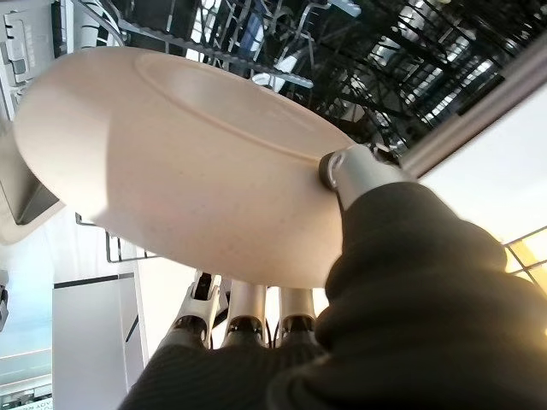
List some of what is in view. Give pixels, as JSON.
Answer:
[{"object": "plate", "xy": [180, 163]}]

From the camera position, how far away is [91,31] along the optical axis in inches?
10.24
